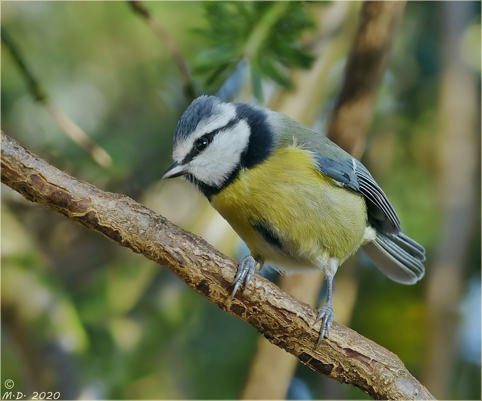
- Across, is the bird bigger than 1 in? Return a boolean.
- True
